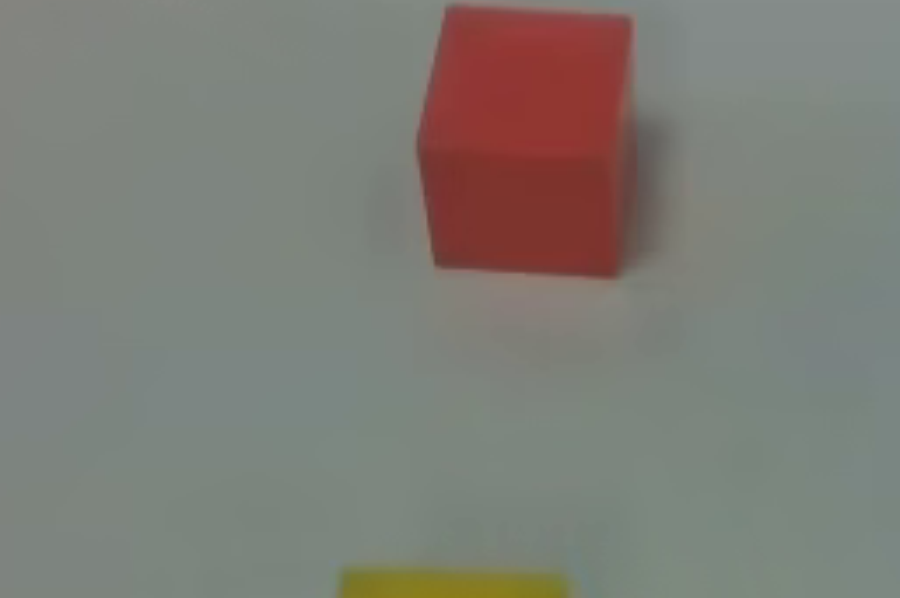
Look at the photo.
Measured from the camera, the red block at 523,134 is 43.8 centimetres away.
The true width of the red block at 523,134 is 4.3 centimetres.
